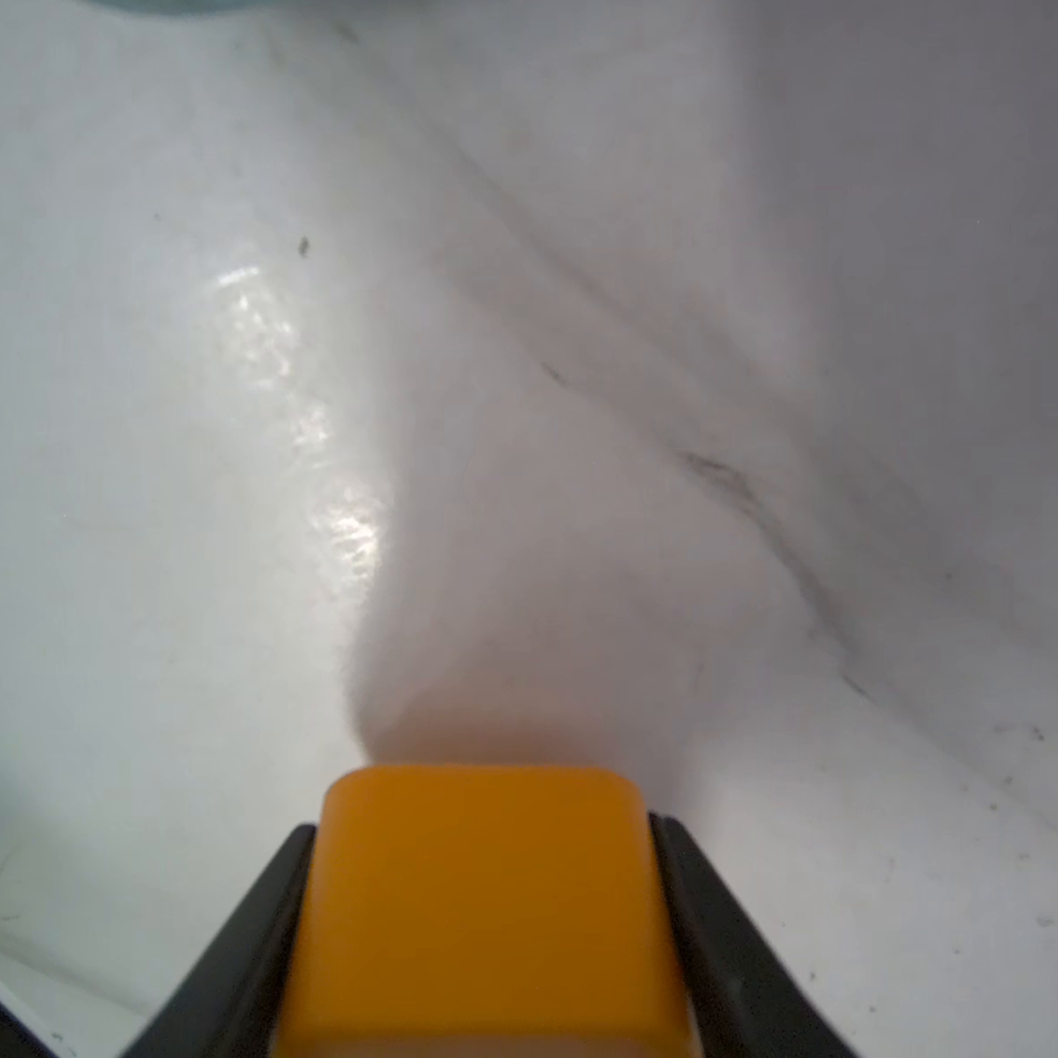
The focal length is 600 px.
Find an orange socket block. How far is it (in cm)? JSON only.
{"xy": [486, 937], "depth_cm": 7.0}
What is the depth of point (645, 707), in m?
0.100
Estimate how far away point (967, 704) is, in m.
0.095
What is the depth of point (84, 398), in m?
0.085
